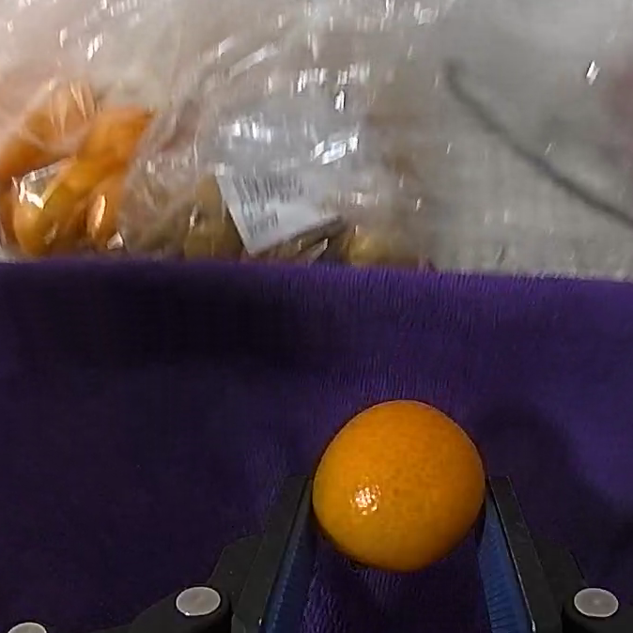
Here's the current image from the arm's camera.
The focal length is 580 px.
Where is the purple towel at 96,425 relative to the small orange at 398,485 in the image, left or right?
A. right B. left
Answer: B
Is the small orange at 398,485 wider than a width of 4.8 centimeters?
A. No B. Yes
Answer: A
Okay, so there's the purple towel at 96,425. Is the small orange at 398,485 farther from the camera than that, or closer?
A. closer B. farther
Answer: A
